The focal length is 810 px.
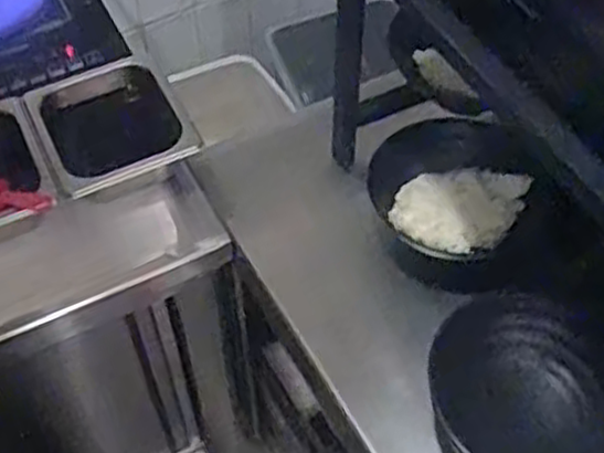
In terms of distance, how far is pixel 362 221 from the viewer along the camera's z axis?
4.071 ft

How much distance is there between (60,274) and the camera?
85.2 centimetres

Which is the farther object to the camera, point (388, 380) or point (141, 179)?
point (388, 380)

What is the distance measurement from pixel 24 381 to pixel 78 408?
109mm

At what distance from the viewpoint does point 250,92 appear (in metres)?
1.373

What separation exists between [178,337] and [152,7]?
1.760ft

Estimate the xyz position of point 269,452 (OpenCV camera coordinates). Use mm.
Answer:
(-56, 392, 1411)

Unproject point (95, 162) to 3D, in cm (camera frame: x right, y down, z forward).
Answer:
(-25.2, -7.8, 98.3)

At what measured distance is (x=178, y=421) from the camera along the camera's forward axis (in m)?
1.329

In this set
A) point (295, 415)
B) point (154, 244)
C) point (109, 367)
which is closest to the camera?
point (154, 244)

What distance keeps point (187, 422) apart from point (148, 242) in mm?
557

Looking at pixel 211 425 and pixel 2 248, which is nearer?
pixel 2 248

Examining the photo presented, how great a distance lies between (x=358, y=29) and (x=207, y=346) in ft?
1.999

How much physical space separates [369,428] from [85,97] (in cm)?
71.8

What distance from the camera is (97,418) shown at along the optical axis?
1279 mm

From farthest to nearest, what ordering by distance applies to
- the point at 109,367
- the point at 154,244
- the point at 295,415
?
the point at 295,415, the point at 109,367, the point at 154,244

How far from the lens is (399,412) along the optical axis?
52.53 inches

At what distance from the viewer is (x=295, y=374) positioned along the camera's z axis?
1.321 m

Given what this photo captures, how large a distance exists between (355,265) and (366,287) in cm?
4.1

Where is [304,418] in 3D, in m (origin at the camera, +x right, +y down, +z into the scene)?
(0.004, 0.319, 1.358)

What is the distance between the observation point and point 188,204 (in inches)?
35.28

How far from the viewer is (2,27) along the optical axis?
3.216 ft

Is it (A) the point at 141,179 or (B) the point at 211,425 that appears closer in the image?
(A) the point at 141,179
